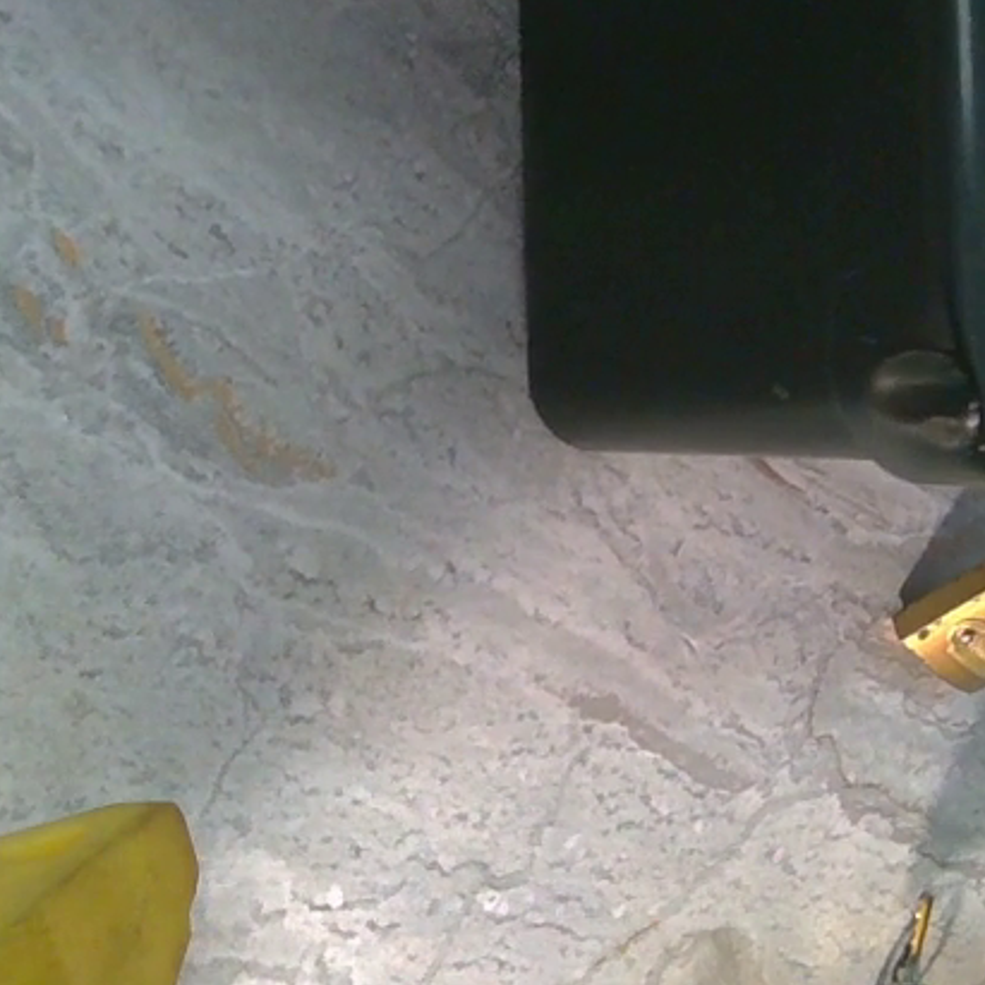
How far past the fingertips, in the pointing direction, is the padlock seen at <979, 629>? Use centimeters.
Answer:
9.3cm
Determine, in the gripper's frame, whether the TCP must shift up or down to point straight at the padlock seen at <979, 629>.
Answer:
Down
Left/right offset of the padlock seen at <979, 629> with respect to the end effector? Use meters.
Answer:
Right by 0.076m
